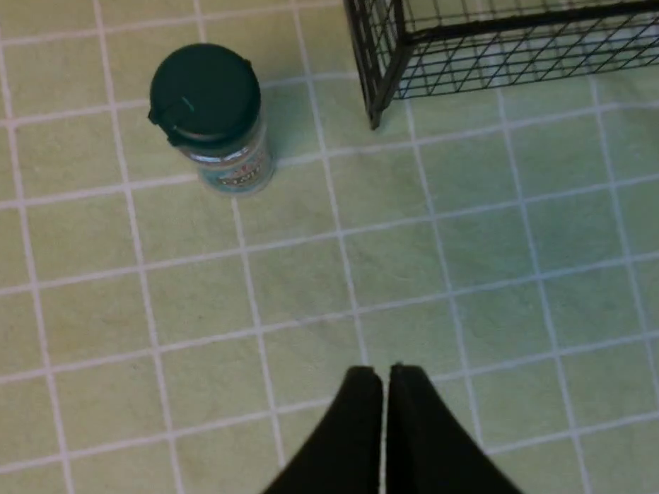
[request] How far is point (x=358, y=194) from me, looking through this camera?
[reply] 315 mm
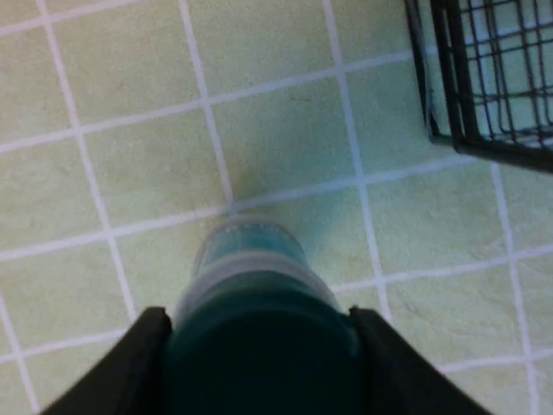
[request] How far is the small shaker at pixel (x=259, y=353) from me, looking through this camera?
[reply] 88 mm
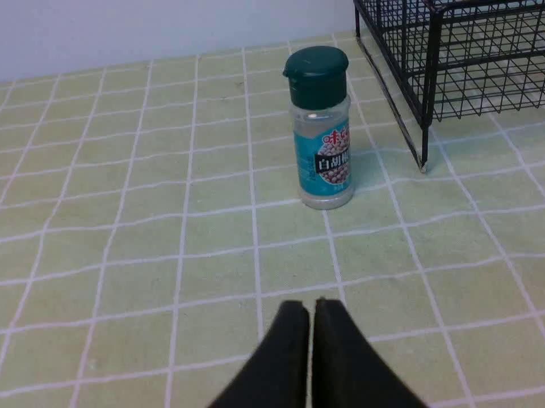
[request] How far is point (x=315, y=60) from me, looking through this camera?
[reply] 288 mm
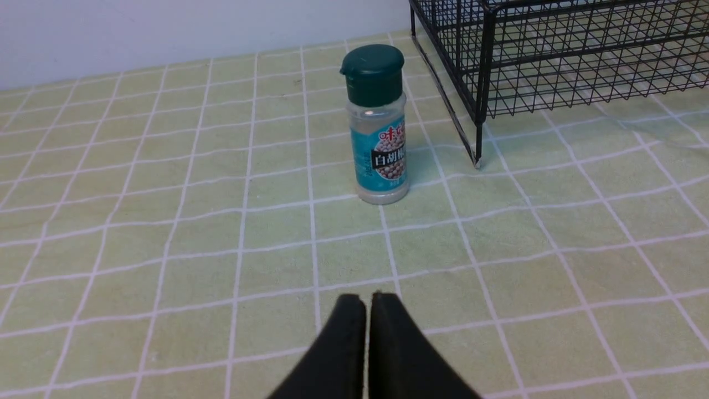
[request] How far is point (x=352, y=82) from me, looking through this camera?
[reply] 289 mm
